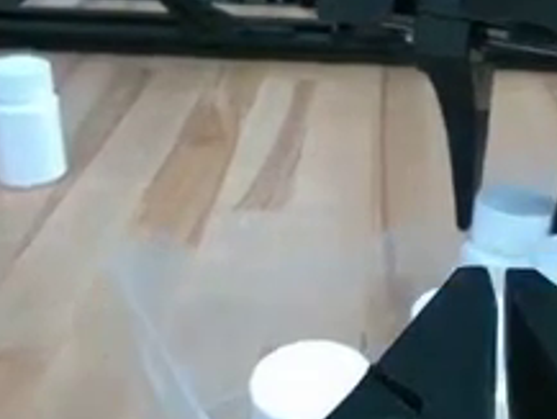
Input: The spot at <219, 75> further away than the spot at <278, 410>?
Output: Yes.
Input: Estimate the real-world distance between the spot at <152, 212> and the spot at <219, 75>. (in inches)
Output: 9.6
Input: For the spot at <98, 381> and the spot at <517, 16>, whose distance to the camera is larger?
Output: spot at <98, 381>
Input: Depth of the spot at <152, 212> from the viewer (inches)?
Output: 19.8
